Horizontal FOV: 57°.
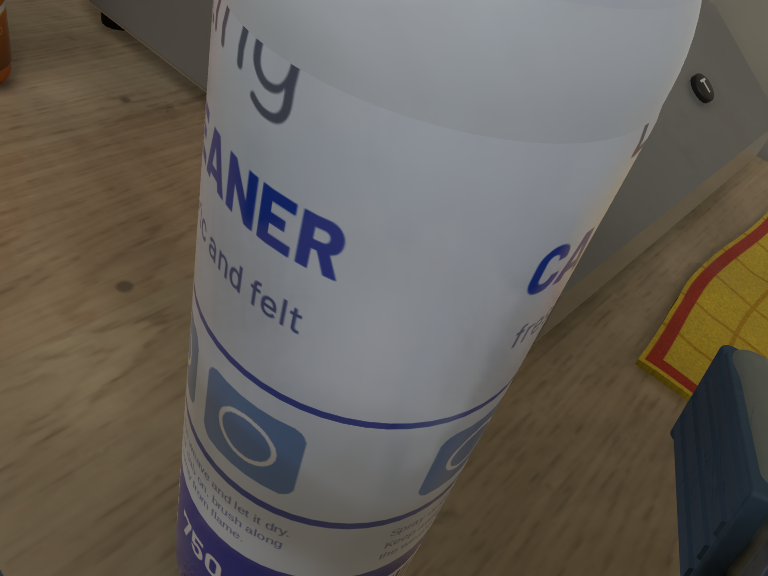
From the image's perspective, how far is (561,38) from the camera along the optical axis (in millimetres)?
76

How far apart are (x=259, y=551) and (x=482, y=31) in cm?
12.2

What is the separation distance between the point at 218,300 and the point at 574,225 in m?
0.059

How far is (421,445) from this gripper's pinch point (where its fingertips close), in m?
0.024

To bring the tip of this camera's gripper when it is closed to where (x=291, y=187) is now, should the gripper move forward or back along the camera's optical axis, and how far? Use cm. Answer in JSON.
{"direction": "back", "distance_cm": 3.3}

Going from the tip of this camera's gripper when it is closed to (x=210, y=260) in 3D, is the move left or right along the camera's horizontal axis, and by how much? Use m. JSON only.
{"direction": "left", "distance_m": 0.025}

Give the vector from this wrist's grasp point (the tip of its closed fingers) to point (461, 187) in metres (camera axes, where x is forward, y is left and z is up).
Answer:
(-0.040, -0.013, 0.019)

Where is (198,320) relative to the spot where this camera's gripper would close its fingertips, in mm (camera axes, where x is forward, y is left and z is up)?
(5, 31, 1)

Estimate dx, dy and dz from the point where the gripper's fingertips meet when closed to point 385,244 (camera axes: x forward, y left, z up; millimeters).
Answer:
(-33, -4, 12)

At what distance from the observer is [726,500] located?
102mm

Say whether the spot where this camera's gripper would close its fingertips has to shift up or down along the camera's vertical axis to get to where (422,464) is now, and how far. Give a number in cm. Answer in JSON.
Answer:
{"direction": "down", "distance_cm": 2.7}

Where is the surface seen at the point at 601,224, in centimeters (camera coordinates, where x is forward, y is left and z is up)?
(30.9, -9.5, 2.8)

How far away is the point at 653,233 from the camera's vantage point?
35.4 cm

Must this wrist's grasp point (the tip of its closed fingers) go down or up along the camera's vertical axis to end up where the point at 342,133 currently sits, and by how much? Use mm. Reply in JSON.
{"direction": "up", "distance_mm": 25}

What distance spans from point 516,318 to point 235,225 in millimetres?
45

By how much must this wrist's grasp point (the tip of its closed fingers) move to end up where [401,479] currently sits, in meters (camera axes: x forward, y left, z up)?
(0.008, -0.007, -0.030)

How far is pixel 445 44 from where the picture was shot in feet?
0.249

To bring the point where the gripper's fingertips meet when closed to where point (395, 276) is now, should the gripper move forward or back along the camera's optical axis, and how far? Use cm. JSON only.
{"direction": "back", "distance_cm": 3.0}

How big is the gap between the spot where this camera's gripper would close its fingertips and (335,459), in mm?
25

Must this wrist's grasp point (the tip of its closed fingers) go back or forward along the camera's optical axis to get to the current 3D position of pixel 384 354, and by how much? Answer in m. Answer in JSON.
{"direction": "back", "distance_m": 0.019}
